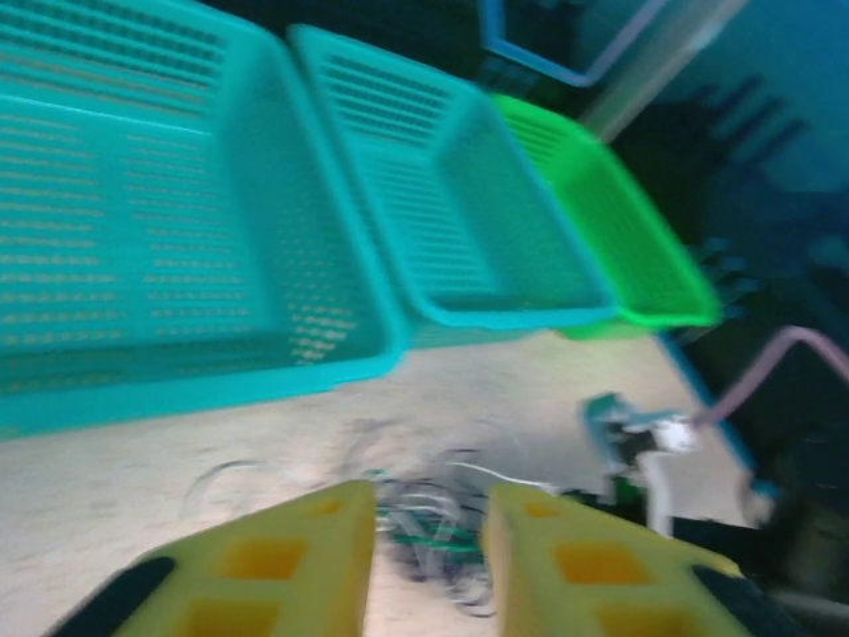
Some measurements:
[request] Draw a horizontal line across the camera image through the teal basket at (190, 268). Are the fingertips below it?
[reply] Yes.
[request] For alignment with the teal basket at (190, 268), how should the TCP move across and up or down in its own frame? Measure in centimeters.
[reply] Go 19 cm to the left and 7 cm down.
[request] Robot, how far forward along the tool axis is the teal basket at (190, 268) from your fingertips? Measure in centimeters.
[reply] It's 30 cm.
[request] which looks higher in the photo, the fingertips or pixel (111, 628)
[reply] In the photo, the fingertips appear higher than pixel (111, 628).
